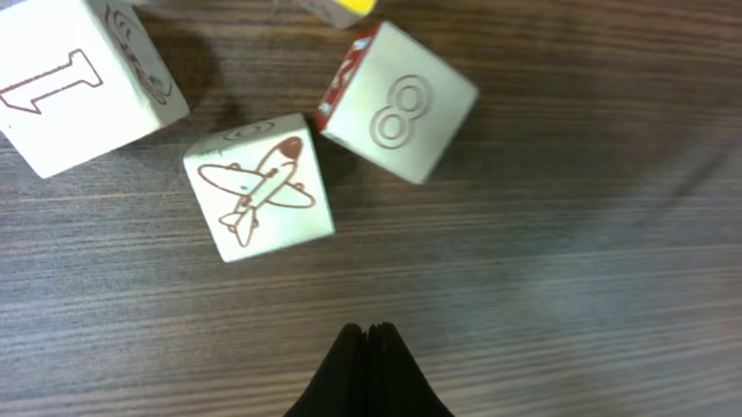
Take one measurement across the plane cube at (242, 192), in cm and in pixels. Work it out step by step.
Actual size ≈ 3.0 cm
Edges: (199, 204), (319, 172)
Size in pixels = √((319 - 199)² + (204 - 172)²) = 124 px
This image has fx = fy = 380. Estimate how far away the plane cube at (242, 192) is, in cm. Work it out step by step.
Distance from the camera = focal length × actual size / size in pixels = 380 × 3.0 / 124 = 9.2 cm
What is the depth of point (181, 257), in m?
0.127
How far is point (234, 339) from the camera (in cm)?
14.2
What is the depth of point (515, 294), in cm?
16.5
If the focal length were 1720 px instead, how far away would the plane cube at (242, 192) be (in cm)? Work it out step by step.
Distance from the camera = focal length × actual size / size in pixels = 1720 × 3.0 / 124 = 41.6 cm
